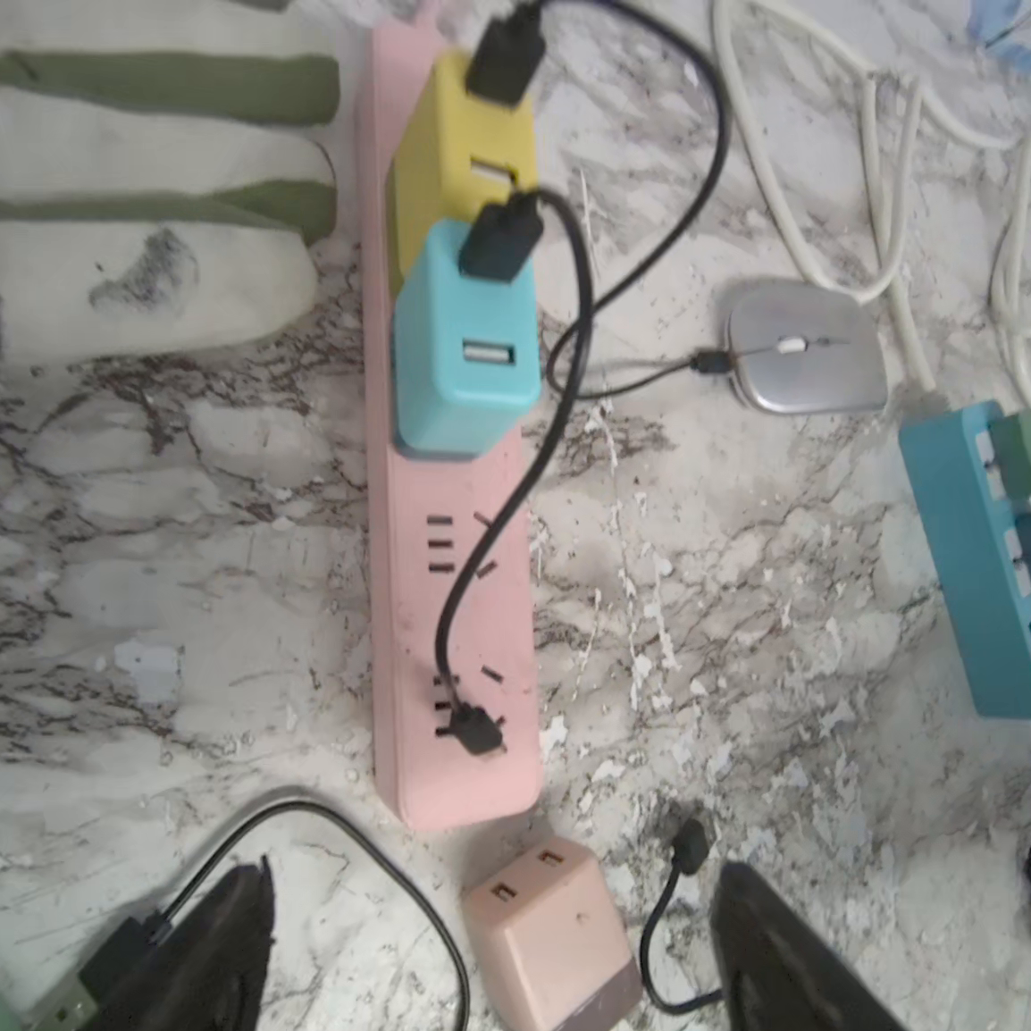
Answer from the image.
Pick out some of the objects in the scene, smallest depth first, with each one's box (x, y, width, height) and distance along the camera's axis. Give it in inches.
1. black USB cable: [465, 0, 266, 400]; 5.1 in
2. blue charger cube: [392, 219, 149, 241]; 5.2 in
3. yellow charger cube: [387, 50, 150, 245]; 5.4 in
4. pink power strip: [357, 0, 184, 831]; 6.7 in
5. black USB cable: [638, 818, 86, 198]; 8.5 in
6. silver square device: [727, 279, 161, 136]; 10.5 in

